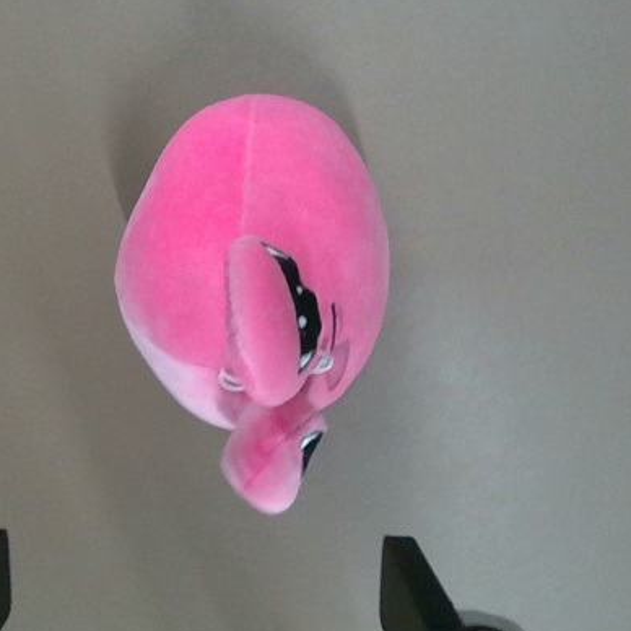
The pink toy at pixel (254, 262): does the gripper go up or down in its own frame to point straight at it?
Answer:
up
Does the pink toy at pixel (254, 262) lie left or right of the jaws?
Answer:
right
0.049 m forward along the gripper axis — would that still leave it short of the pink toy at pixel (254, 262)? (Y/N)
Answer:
Y
